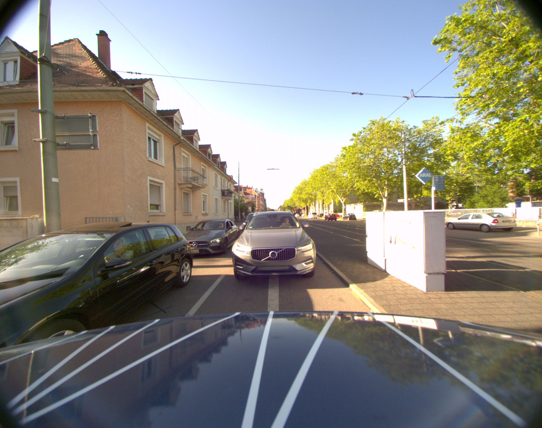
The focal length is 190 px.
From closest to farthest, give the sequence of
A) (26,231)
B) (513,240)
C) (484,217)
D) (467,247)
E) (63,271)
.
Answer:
(63,271)
(26,231)
(467,247)
(513,240)
(484,217)

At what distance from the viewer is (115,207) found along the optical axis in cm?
926

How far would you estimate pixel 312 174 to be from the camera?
6076 centimetres

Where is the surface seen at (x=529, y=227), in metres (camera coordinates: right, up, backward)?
(19.51, -0.90, -14.43)

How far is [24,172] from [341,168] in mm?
34481

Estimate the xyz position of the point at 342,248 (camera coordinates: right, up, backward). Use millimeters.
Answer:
(2999, -1384, -8122)

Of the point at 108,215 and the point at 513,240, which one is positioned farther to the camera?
the point at 513,240

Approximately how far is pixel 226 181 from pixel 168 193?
16495 mm

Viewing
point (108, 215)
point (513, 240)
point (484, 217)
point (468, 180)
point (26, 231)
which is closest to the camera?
point (26, 231)

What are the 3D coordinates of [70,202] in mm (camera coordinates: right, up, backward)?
(-9689, 645, -9149)

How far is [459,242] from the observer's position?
29.7 feet

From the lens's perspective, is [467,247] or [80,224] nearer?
[467,247]

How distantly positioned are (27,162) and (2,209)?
276 centimetres

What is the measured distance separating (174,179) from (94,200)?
5.24 meters

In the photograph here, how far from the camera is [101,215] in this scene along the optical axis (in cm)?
924

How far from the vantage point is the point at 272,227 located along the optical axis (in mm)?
7288

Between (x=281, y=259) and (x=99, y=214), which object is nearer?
(x=281, y=259)

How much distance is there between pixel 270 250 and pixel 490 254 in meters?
8.05

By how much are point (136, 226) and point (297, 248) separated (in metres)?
9.85

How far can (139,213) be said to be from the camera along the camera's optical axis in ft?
33.9

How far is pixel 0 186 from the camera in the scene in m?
9.42

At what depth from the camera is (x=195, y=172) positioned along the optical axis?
15.0 meters

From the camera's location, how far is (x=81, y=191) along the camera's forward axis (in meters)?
9.23
